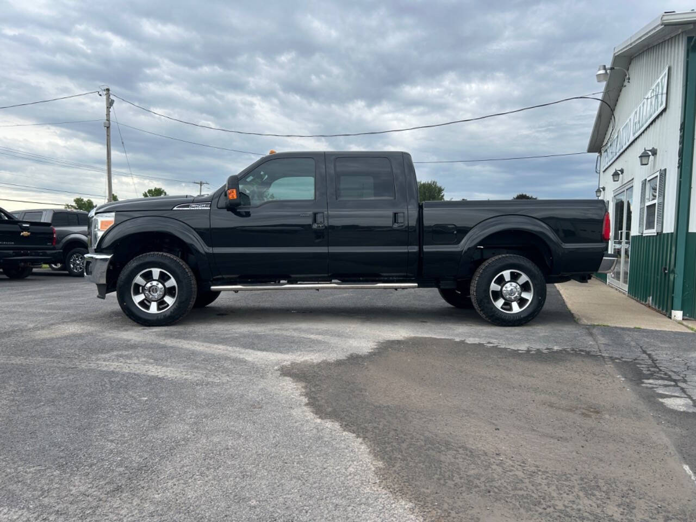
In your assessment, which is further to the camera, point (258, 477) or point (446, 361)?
point (446, 361)

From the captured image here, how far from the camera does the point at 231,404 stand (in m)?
3.76

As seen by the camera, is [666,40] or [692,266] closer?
[692,266]

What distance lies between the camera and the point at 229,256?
22.3 feet

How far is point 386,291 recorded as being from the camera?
36.1 ft

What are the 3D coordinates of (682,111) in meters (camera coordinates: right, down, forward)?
(4.66, -2.09, 7.87)

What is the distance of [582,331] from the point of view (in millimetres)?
6633

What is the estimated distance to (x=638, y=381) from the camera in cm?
450

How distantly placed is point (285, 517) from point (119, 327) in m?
5.07

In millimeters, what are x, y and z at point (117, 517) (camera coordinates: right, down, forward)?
(-951, 1059, 2328)

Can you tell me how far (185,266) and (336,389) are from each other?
3299mm

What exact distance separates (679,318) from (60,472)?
7.78 metres

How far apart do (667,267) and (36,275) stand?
16119 mm

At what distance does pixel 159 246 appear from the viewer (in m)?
7.11

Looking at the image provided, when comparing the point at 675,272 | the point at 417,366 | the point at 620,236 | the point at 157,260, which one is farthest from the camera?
the point at 620,236

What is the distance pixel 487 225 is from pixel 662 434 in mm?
3743

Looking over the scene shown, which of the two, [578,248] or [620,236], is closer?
[578,248]

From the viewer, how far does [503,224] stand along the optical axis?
6777 mm

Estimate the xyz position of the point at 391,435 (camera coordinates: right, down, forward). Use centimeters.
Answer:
(25, 101, 326)

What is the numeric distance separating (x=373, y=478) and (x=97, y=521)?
1.21 m

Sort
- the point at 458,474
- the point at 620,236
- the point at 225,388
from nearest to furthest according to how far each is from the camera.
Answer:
the point at 458,474, the point at 225,388, the point at 620,236

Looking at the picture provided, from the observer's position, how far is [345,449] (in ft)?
9.97

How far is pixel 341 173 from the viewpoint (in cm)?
699
